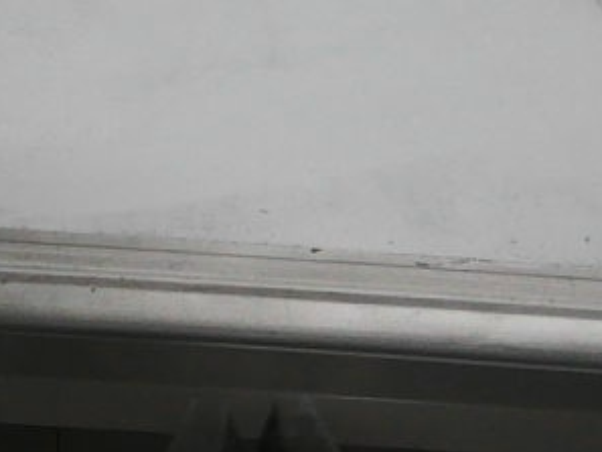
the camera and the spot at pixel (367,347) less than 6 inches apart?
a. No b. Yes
a
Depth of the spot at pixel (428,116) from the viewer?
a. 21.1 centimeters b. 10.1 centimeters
a
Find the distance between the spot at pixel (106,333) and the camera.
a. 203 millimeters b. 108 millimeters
a
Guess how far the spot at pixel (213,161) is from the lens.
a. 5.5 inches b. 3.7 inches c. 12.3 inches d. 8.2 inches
d
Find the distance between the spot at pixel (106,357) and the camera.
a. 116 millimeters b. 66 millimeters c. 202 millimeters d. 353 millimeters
c
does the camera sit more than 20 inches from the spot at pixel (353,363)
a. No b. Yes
a
